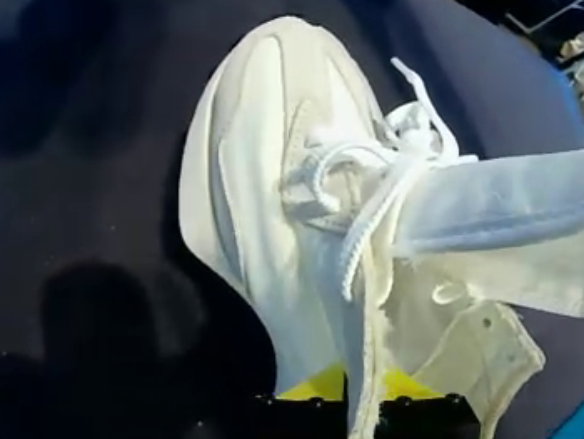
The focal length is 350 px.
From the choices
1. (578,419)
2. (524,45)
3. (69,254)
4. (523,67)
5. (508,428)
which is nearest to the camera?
(69,254)

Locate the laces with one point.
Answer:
(376,216)

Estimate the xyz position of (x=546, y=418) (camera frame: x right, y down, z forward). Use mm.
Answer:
(286, 239, 285)

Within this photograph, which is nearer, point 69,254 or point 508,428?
point 69,254

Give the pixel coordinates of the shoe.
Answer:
(284, 187)

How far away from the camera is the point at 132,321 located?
0.592 feet

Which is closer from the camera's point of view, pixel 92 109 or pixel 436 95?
pixel 92 109

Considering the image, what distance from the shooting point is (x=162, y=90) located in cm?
22.3

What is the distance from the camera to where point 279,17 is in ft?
0.92

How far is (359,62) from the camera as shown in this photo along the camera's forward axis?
11.93 inches

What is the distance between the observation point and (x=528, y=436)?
266 mm

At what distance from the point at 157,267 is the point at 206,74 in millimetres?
140

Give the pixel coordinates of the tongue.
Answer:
(549, 227)

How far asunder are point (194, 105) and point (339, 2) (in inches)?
8.14

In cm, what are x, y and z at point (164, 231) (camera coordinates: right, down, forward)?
(-7.7, 0.7, 20.2)

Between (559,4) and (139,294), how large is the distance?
132.02 inches

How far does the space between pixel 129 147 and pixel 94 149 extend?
0.079 ft

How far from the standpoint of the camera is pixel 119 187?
19.7cm

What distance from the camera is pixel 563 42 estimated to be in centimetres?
240.3

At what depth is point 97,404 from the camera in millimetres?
158
